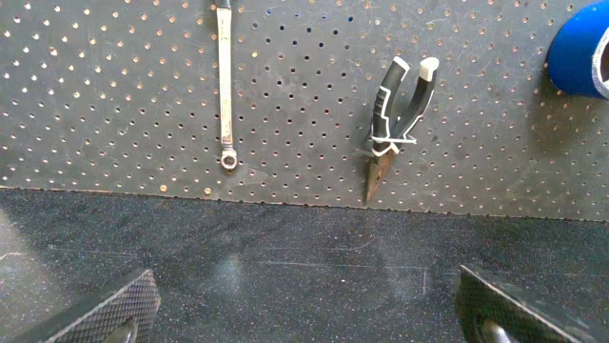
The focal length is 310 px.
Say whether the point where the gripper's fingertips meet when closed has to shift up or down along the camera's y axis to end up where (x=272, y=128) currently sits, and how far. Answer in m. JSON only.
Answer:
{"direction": "up", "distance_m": 0.084}

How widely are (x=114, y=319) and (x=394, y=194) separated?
34.0 cm

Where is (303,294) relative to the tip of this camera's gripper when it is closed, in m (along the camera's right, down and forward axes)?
(0.004, 0.072, 0.174)

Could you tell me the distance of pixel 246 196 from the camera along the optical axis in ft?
1.235

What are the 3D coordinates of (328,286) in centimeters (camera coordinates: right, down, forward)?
(2.8, 10.4, 28.1)

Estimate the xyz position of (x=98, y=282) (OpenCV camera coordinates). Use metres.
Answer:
(-0.172, 0.095, 0.264)

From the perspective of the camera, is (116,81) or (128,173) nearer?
(116,81)

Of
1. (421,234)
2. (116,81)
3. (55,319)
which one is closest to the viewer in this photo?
(55,319)

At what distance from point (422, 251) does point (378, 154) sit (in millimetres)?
113

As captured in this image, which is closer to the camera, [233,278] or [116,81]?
[233,278]

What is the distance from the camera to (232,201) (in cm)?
37.9

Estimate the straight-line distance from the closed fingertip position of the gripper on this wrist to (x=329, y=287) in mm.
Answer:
198

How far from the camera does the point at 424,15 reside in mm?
292

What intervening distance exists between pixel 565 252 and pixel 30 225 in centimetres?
57.8

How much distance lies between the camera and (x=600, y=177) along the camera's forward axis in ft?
1.203

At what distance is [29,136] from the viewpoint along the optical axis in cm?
34.2

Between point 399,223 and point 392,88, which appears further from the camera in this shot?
point 399,223

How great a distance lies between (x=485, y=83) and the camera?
32.0 cm

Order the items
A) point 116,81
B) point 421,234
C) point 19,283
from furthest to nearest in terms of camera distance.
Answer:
point 421,234
point 116,81
point 19,283

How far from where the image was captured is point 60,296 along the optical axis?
25.0cm

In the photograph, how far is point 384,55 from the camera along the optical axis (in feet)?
1.009

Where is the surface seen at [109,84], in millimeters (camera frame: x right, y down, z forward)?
(-195, -91, 318)

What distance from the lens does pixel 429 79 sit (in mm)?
280

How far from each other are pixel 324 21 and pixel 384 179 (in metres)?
0.187

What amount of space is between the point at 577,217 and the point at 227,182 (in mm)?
443

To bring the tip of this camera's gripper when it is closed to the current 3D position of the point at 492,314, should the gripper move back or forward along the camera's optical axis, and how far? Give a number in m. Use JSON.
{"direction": "back", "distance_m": 0.024}

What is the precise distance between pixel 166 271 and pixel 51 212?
0.164 m
